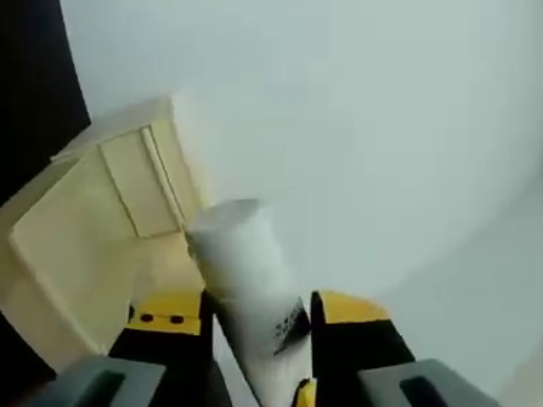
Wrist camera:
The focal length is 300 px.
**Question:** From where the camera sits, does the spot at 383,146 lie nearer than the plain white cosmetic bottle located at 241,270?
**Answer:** no

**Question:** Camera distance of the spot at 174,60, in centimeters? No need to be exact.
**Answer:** 44 centimeters

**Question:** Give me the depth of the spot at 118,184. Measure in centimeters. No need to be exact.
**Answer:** 30 centimeters

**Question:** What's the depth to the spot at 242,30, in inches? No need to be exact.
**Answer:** 18 inches

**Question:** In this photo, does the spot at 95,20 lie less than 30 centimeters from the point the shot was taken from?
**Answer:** no

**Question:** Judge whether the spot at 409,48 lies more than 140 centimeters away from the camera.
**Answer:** no

